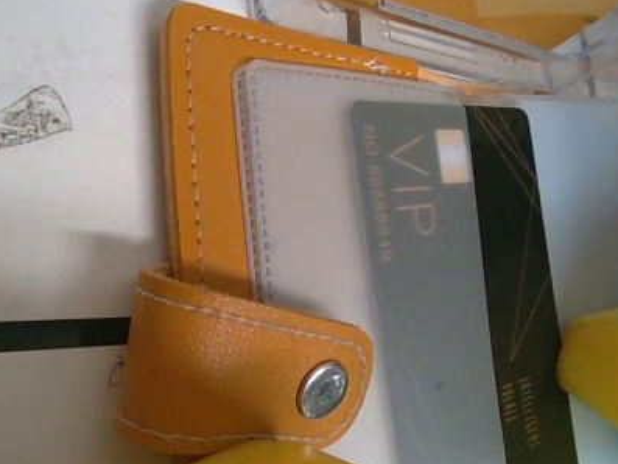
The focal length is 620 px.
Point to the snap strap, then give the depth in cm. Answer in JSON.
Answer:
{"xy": [220, 369], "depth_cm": 7.8}

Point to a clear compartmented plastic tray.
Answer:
[517, 42]

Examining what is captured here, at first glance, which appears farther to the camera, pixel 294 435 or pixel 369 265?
pixel 369 265

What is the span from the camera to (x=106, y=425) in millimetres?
84

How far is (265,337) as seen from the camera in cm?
8.1

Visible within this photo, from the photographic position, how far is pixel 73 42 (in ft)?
0.291

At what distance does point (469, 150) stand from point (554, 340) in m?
0.047

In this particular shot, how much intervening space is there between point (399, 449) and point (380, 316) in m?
0.023

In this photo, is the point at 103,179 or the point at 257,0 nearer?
the point at 103,179

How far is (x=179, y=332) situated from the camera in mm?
76

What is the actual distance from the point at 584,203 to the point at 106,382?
120mm

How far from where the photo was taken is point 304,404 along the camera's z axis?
0.279 ft

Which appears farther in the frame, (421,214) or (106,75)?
(421,214)

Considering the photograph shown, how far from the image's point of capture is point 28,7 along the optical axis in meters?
0.085

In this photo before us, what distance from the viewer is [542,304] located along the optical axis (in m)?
0.137

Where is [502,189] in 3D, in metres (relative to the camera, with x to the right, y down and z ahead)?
(0.041, -0.009, 0.134)

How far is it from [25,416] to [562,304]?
114mm

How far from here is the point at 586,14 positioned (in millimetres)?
154

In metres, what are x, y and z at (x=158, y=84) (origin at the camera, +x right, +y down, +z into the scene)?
(-0.024, -0.023, 0.097)
